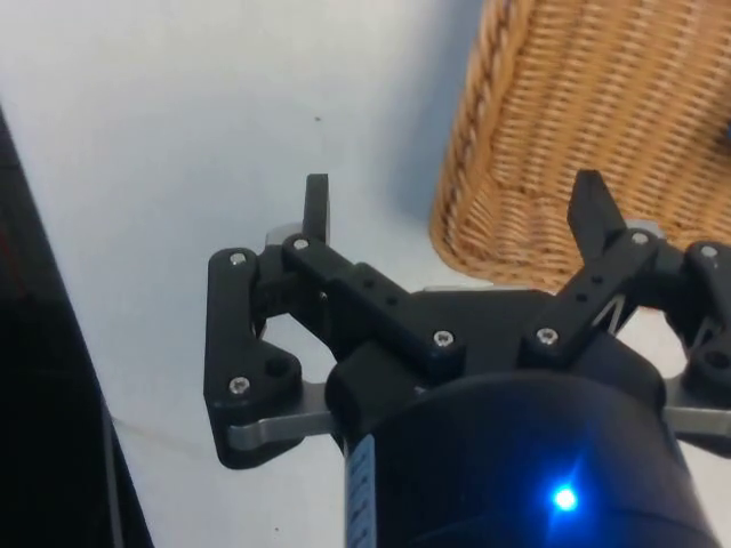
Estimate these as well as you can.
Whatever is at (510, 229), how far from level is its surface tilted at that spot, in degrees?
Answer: 73
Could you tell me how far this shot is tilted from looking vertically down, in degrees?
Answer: 37
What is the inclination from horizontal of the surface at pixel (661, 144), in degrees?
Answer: 1
